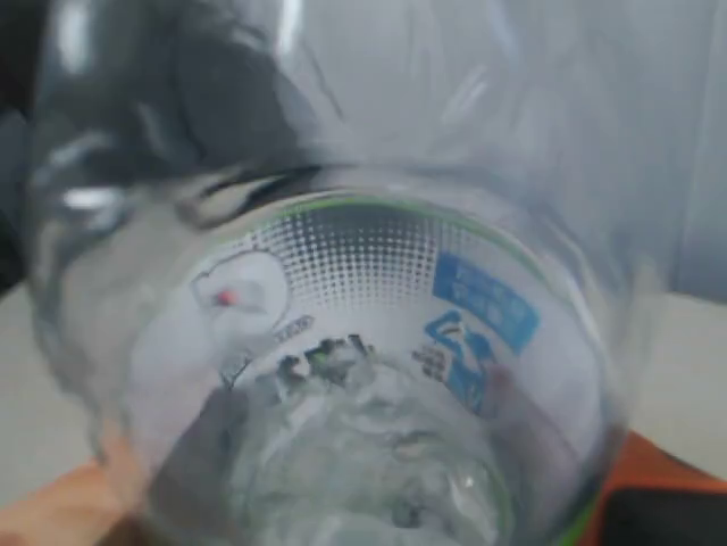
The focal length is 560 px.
From where the camera sits, does the surface at (640, 184) lie nearer than the surface at (615, 31)? Reply YES or NO. -> NO
Need depth of the surface at (688, 339) from the camera. Report lengths in centimeters. -> 57.0
What distance is the surface at (635, 306) from the camera at, in centimeters? -> 61.5
What is the depth value of the surface at (646, 222), in centimeters? -> 63.0
